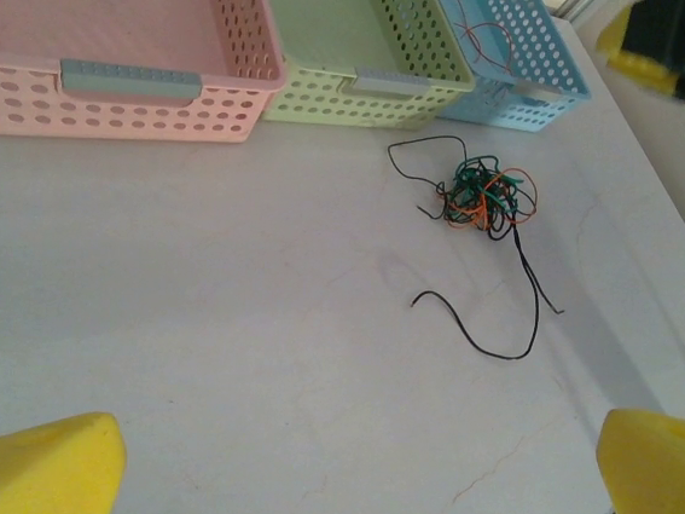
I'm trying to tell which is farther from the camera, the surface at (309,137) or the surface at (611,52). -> the surface at (309,137)
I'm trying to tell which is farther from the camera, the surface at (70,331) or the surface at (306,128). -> the surface at (306,128)
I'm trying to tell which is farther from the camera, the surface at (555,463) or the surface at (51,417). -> the surface at (555,463)
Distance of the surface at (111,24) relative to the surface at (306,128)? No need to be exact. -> approximately 18 cm
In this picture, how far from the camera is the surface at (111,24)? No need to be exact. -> approximately 40 cm
